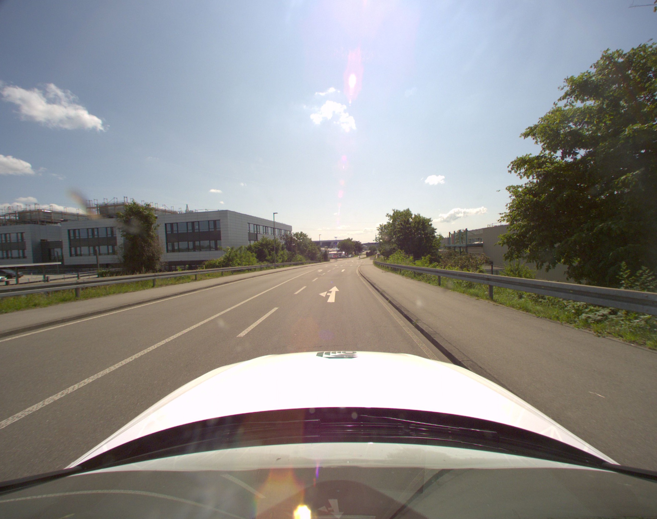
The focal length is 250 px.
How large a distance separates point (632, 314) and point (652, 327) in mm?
377

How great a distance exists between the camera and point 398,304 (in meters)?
7.26

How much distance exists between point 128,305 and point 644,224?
13.9 m

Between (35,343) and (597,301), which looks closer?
(597,301)

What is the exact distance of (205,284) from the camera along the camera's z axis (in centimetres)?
1410

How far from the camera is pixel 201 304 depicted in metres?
8.22

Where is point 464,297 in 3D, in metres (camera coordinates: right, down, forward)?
(4.03, 1.20, 7.56)

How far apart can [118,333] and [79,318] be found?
2753mm

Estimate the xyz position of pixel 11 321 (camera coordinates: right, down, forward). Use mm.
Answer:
(-7905, 1539, 6032)

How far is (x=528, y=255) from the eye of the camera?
8.62 metres

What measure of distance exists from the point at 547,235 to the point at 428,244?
23.5m

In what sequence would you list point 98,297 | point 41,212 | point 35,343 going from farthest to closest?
point 41,212
point 98,297
point 35,343

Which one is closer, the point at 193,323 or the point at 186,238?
the point at 193,323

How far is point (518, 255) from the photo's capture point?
938 cm

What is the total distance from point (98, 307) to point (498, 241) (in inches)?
560

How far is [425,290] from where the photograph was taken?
9654 mm

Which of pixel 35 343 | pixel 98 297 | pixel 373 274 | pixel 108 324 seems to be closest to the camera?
pixel 35 343

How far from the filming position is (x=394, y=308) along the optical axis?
727cm

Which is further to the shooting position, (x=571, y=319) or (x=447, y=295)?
(x=447, y=295)

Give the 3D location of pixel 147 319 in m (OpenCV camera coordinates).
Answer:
(-4.82, 1.56, 6.37)

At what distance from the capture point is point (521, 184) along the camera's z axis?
8760 millimetres

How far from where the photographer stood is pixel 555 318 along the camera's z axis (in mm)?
4833

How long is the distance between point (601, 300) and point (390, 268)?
61.8 feet
